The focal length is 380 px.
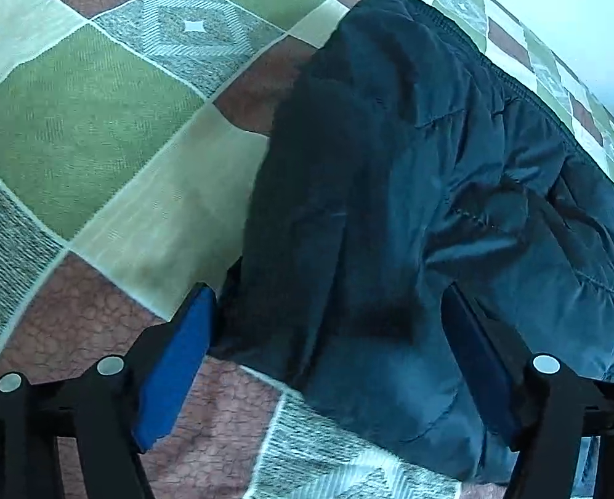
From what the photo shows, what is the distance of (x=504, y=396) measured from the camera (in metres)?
0.070

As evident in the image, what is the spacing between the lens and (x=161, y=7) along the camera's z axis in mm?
193

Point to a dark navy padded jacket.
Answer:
(429, 214)

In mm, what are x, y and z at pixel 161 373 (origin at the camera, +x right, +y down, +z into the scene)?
(-33, 29, 78)

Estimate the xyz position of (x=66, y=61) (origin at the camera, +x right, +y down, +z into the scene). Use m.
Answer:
(-0.127, -0.091, 0.146)

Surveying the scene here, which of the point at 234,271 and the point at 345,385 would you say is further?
the point at 234,271

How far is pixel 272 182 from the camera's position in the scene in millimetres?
130

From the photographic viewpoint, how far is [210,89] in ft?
0.595

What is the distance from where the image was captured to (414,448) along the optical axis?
0.121m

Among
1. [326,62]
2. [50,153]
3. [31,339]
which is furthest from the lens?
[326,62]

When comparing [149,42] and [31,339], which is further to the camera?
[149,42]

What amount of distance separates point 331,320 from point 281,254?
0.026m

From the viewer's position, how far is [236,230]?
157 millimetres

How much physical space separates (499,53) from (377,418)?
53.0 centimetres

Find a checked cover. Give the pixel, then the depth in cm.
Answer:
(41,116), 13.0 cm

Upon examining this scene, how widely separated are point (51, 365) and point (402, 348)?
0.380 ft

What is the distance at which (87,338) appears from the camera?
11.1 centimetres

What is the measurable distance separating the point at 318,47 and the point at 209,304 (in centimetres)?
20.8

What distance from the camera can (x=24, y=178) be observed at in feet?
0.388
